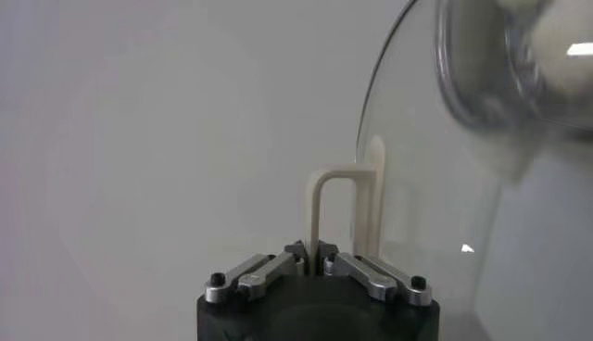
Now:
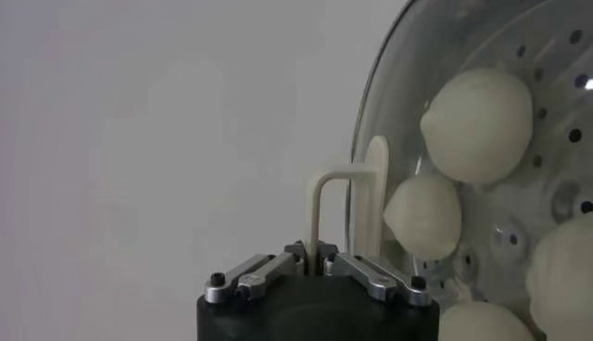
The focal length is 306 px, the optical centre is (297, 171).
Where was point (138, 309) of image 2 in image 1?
[226, 138]
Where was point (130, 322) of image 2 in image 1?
[220, 150]
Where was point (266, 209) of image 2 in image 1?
[344, 41]
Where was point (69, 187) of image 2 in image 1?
[168, 18]
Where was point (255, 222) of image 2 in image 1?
[333, 55]
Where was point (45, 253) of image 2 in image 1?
[151, 83]
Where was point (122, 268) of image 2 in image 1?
[213, 99]
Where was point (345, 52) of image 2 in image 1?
out of view
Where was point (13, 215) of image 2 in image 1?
[125, 46]
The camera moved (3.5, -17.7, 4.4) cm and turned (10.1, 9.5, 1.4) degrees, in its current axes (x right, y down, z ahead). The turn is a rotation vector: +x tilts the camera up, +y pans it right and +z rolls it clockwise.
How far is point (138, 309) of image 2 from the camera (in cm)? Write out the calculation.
Match in image 1: (226, 138)
Lens distortion: small
With the camera's turn undone = (226, 138) rotated by (-10.1, -9.5, -1.4) degrees = (170, 194)
Shift in y = 194 − 309 = -115 px
Pixels from centre = 194 − 171 = 23 px
Depth = (focal length × move down − pixels from centre × move ahead) / shift = (306 × (-17.7) − 23 × 4.4) / (-115) = (-5416.2 − 101.2) / (-115) = -5517.4 / (-115) = 48.0 cm
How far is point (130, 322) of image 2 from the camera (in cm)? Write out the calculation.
Match in image 1: (220, 150)
Lens distortion: small
With the camera's turn undone = (220, 150) rotated by (-10.1, -9.5, -1.4) degrees = (163, 207)
Shift in y = 207 − 322 = -115 px
Pixels from centre = 207 − 171 = 36 px
Depth = (focal length × move down − pixels from centre × move ahead) / shift = (306 × (-17.7) − 36 × 4.4) / (-115) = (-5416.2 − 158.4) / (-115) = -5574.6 / (-115) = 48.5 cm
